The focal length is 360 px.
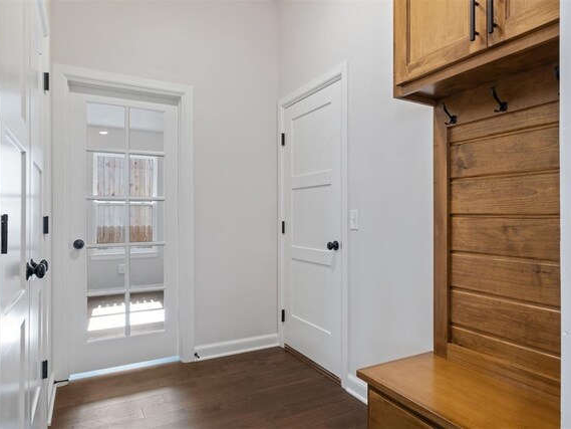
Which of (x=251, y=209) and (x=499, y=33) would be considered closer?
(x=499, y=33)

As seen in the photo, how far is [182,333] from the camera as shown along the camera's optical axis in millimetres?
2905

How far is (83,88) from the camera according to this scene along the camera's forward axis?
8.77 ft

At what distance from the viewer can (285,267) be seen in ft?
10.5

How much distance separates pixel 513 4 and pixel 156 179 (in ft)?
8.30

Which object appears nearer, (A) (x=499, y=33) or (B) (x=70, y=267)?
(A) (x=499, y=33)

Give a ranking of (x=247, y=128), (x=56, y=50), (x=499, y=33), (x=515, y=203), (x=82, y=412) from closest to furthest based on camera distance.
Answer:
(x=499, y=33) → (x=515, y=203) → (x=82, y=412) → (x=56, y=50) → (x=247, y=128)

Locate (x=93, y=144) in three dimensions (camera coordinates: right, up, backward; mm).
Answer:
(-1438, 527, -2705)

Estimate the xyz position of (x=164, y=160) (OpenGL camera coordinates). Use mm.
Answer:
(-983, 439, -2922)

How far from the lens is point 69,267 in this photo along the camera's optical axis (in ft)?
8.56

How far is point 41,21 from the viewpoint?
1.79 meters

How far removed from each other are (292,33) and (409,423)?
2.97m

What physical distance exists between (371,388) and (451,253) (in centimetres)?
68

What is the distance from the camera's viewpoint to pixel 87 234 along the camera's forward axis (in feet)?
8.81

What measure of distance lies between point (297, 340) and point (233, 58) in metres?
2.46

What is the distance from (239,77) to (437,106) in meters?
1.99

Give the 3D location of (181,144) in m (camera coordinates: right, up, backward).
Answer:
(-0.85, 0.57, -2.93)

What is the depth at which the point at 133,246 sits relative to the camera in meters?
2.82

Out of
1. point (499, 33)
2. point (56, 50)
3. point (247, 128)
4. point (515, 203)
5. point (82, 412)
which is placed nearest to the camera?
point (499, 33)

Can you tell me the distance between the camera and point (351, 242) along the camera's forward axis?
2.37 m

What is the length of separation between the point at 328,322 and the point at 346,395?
1.61ft

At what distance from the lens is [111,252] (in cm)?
275

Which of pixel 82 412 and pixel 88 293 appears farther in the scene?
pixel 88 293
